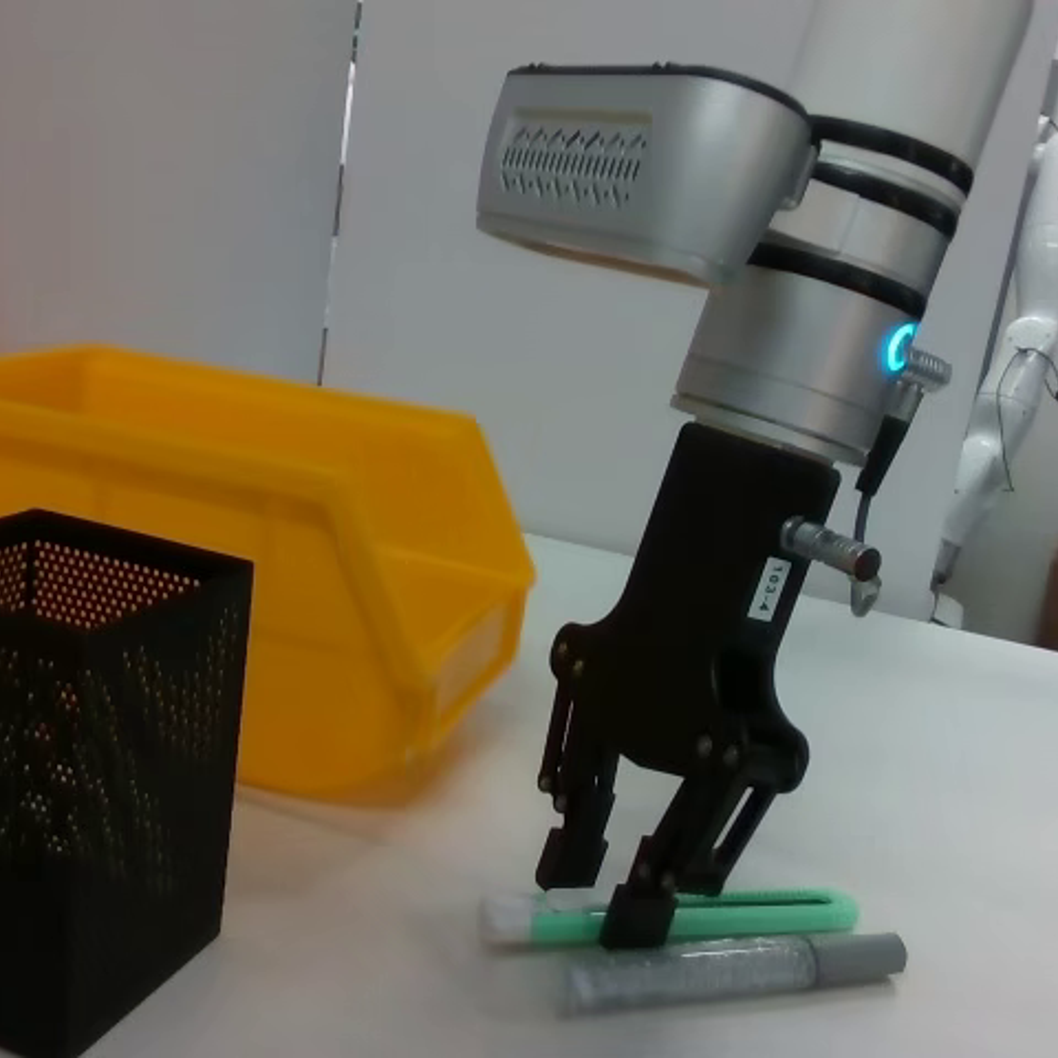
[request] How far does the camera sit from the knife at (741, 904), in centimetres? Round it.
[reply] 42 cm.
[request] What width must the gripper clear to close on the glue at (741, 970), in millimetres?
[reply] 17 mm.
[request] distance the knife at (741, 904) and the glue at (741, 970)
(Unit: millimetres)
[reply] 44 mm.
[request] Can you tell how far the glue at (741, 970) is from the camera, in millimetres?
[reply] 382 mm.
